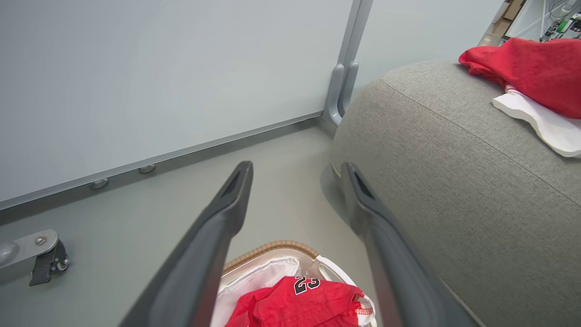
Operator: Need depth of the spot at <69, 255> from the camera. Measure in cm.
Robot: 39.5
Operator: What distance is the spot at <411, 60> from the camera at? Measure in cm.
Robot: 85.9
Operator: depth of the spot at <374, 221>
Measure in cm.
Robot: 7.2
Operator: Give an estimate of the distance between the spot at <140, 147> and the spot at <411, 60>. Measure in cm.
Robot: 95.8
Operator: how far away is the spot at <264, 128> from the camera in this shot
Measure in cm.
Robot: 64.6
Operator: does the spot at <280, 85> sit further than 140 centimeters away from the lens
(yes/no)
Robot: no
